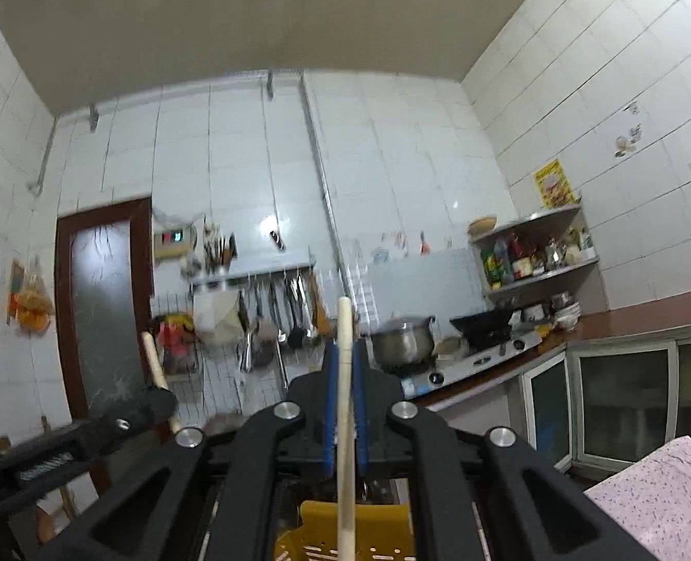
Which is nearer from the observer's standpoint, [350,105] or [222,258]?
[222,258]

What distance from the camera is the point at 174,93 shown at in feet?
4.984

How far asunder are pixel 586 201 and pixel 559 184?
22.7cm

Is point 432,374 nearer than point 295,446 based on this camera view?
No

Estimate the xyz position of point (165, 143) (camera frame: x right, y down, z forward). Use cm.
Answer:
(-100.9, -75.5, 145.7)

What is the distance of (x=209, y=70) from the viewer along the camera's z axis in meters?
1.511

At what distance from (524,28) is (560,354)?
1989 millimetres

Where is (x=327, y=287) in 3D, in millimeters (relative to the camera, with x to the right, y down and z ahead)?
(-87, 34, 1512)

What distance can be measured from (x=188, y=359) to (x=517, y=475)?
137.5cm

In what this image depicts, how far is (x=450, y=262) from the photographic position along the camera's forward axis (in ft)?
5.675

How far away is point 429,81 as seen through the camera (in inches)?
80.23

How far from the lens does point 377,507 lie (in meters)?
0.221

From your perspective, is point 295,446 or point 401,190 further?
point 401,190

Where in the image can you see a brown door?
(100,299)

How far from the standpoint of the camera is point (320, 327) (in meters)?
1.369

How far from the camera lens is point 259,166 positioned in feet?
5.136

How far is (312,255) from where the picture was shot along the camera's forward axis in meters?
1.519

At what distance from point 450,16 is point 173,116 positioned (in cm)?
183.7
